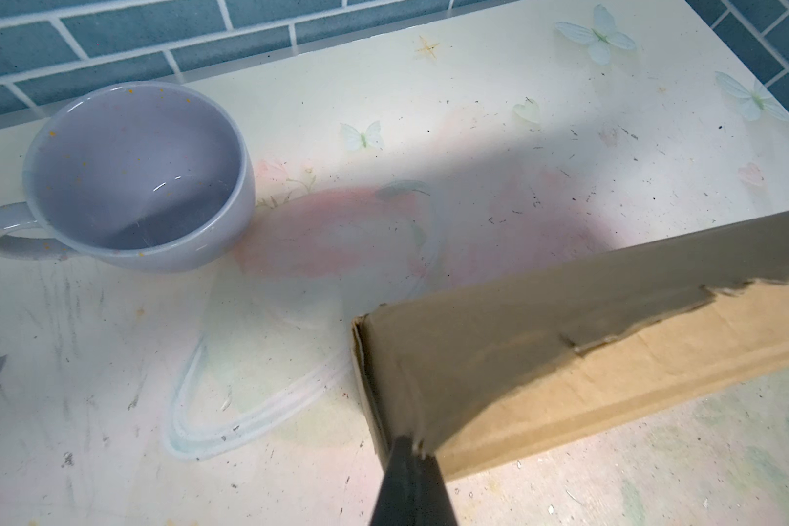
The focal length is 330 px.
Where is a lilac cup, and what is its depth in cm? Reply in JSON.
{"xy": [139, 178], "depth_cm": 25.8}
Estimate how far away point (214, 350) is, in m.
0.247
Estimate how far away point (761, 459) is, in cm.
29.2
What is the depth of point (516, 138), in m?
0.367
